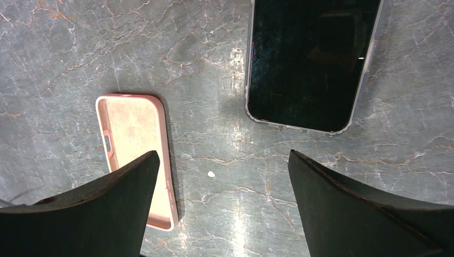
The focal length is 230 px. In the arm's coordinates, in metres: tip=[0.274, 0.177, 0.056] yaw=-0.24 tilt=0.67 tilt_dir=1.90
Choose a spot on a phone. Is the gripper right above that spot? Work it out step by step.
Phone: pixel (311, 43)
Going straight down, the gripper lands at: (245, 133)
Gap right in the picture ≈ 0.045 m
Gap up in the picture ≈ 0.069 m
Picture right, in the arm's axes = (cos(yaw), sin(yaw)) = (cos(-0.24), sin(-0.24)) = (0.971, -0.238)
Picture up, in the arm's axes = (-sin(yaw), cos(yaw)) = (0.238, 0.971)
Move = gap right × picture right + gap up × picture up = 0.045 × (0.971, -0.238) + 0.069 × (0.238, 0.971) = (0.060, 0.056) m
Goal = tip + move = (0.274, 0.177) + (0.060, 0.056) = (0.334, 0.233) m
Length of the move = √(0.060² + 0.056²) = 0.082 m
Lined up (within 0.02 m)? 0.082 ≥ 0.02, so no
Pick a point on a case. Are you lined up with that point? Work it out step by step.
Case: pixel (131, 117)
Going straight down, the gripper lands at: (245, 133)
Gap right in the picture ≈ -0.118 m
Gap up in the picture ≈ 0.002 m
Picture right, in the arm's axes = (cos(yaw), sin(yaw)) = (cos(-0.24), sin(-0.24)) = (0.971, -0.238)
Picture up, in the arm's axes = (-sin(yaw), cos(yaw)) = (0.238, 0.971)
Move = gap right × picture right + gap up × picture up = -0.118 × (0.971, -0.238) + 0.002 × (0.238, 0.971) = (-0.114, 0.030) m
Goal = tip + move = (0.274, 0.177) + (-0.114, 0.030) = (0.160, 0.207) m
Length of the move = √((-0.114)² + 0.030²) = 0.118 m
Lined up (within 0.02 m)? 0.118 ≥ 0.02, so no
